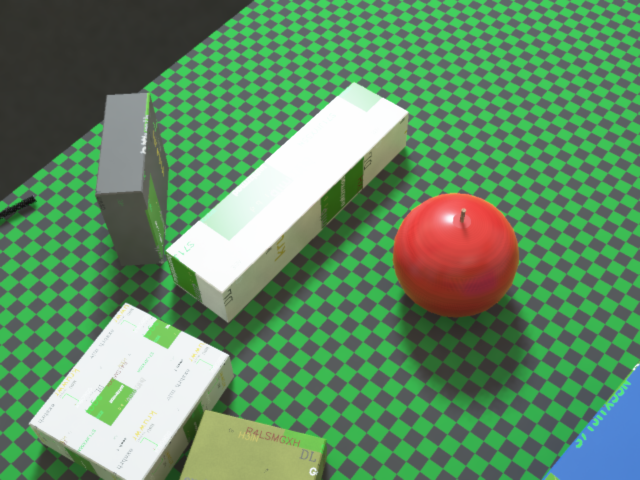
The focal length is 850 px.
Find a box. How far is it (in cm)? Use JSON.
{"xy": [134, 398], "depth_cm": 47.4}
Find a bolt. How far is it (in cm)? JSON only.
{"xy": [17, 206], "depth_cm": 58.2}
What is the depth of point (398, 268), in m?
0.507
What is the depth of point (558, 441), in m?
0.484
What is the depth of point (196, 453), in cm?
45.6
